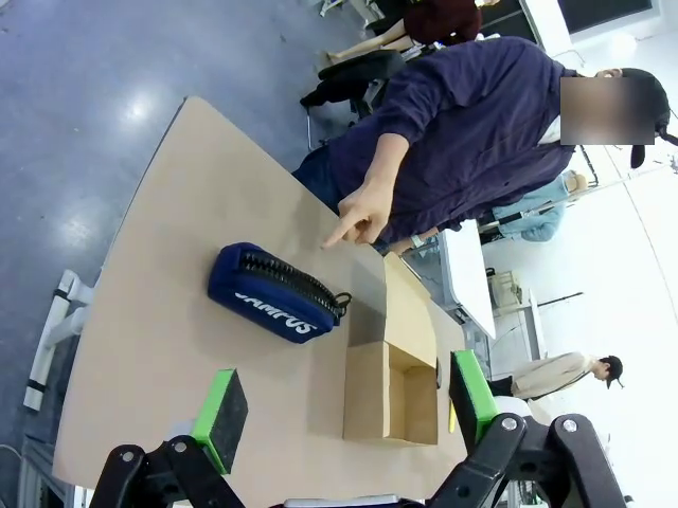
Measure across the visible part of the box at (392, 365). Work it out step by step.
Actual size: about 41.2 cm
Endpoints: (390, 441), (397, 257)
Size in the image = sqrt((397 - 390)^2 + (441 - 257)^2) = 184 px
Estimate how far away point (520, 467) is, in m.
0.088
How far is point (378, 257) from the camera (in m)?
0.962
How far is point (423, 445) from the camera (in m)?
0.752
